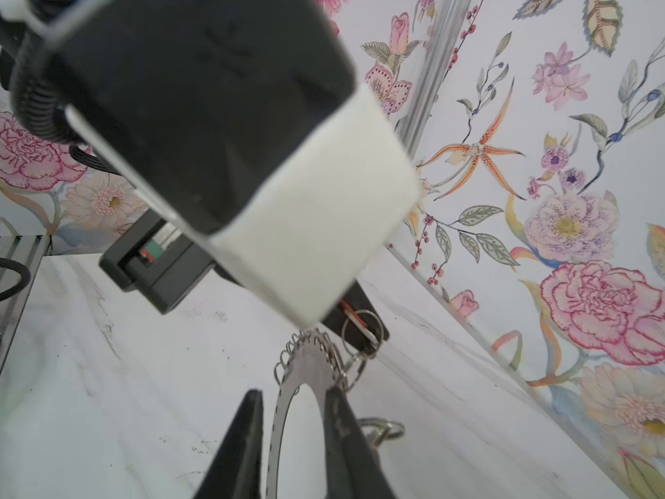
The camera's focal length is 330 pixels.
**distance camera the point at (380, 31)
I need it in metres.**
0.626 metres

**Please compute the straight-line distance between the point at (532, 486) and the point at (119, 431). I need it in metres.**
0.488 metres

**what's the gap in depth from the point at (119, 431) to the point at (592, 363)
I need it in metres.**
0.213 metres

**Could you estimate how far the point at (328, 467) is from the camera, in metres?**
0.093 metres

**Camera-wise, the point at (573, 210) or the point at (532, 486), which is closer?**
the point at (532, 486)

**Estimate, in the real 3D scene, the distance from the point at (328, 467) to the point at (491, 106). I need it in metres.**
0.699 metres

